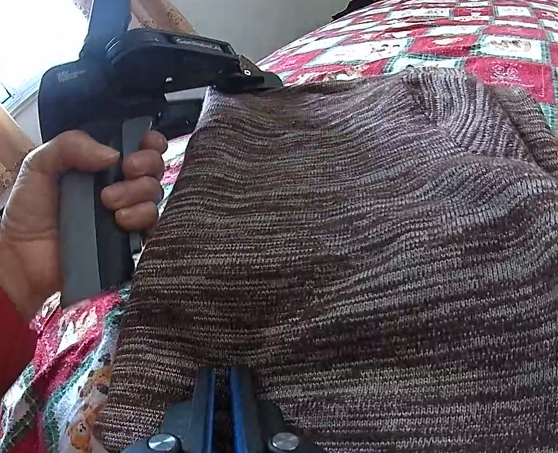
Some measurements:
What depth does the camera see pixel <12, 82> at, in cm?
93.5
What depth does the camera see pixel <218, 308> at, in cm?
11.7
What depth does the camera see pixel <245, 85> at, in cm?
22.6
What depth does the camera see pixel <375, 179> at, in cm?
13.5
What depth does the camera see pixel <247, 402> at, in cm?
8.6
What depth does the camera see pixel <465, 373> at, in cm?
7.6
